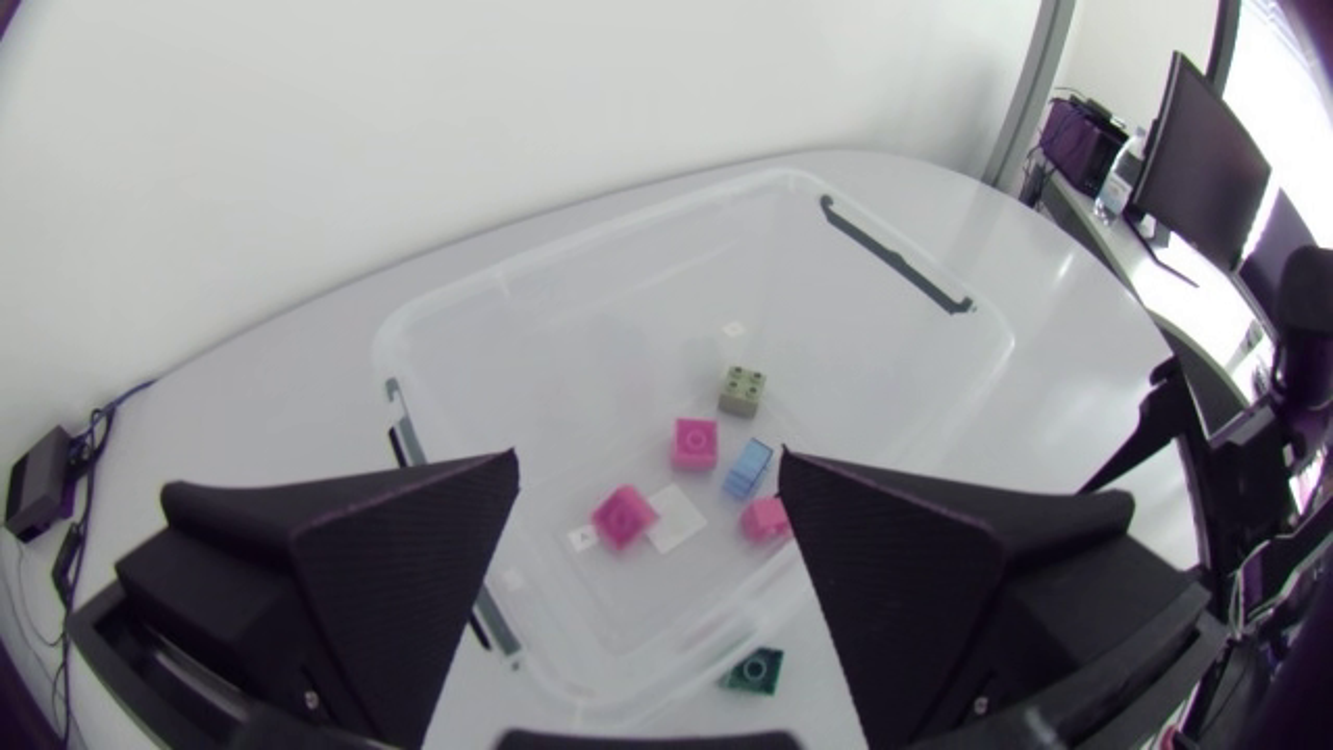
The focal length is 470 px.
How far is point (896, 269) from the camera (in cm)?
26.7
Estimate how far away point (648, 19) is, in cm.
44.9
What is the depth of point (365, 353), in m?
0.400
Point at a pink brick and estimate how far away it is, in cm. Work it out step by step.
Location: (621, 517)
Edges: (604, 501), (640, 537)
Size in pixels = √((640 − 604)² + (537 − 501)²) = 51 px
Actual size ≈ 3.3 cm
Depth = focal length × actual size / size in pixels = 470 × 3.3 / 51 = 30.4 cm
